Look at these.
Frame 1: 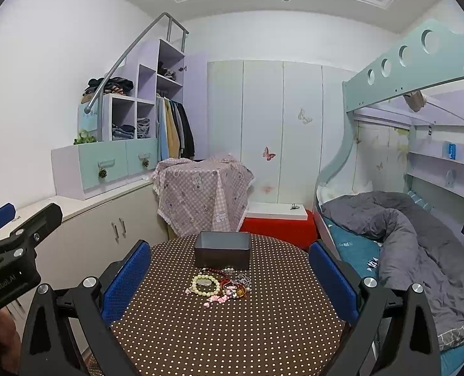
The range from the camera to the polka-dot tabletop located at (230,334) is 11 inches.
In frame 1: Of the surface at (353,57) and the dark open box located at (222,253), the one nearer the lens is the dark open box located at (222,253).
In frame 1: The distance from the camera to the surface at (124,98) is 39 inches.
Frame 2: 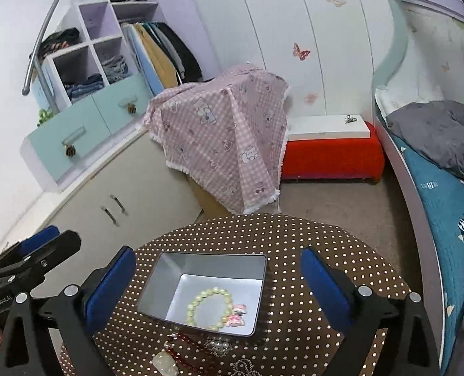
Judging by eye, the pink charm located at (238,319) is 8 inches from the camera.
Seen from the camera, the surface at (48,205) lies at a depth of 23 inches.
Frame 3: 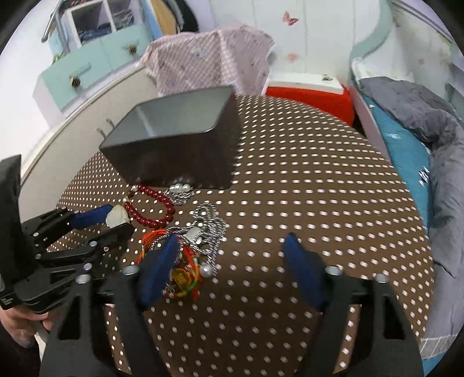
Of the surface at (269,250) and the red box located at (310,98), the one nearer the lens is the surface at (269,250).
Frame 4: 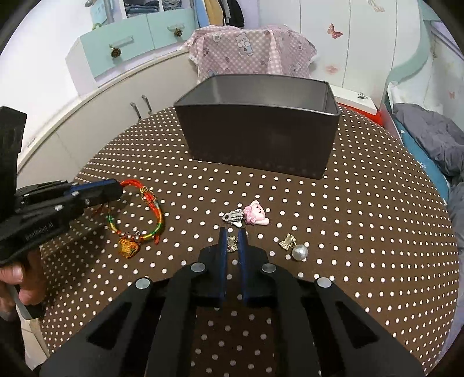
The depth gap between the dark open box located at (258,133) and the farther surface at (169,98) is 26 inches.
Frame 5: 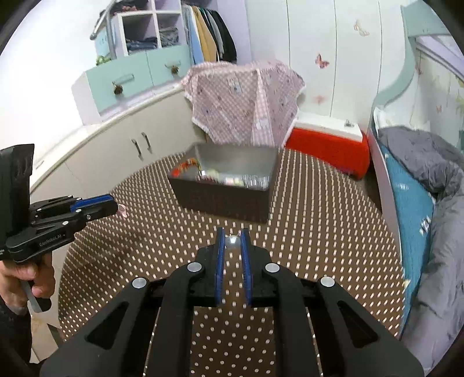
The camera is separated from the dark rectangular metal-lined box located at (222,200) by 9 inches.
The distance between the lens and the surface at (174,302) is 2 inches.
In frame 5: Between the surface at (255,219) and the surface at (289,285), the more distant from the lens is the surface at (255,219).
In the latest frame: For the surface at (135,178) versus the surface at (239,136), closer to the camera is the surface at (135,178).
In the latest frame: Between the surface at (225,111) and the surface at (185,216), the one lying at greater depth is the surface at (225,111).
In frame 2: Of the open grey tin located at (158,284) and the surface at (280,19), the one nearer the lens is the open grey tin located at (158,284).
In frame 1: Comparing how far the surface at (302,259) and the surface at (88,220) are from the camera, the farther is the surface at (88,220).
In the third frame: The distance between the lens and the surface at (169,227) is 6 inches.
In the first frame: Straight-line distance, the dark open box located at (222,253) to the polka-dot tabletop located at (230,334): 8 inches.
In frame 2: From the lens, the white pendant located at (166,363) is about 7 inches away.
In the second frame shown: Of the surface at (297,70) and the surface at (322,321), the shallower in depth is the surface at (322,321).
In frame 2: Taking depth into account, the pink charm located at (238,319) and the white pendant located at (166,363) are 4 inches apart.
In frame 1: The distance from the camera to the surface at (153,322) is 11 inches.
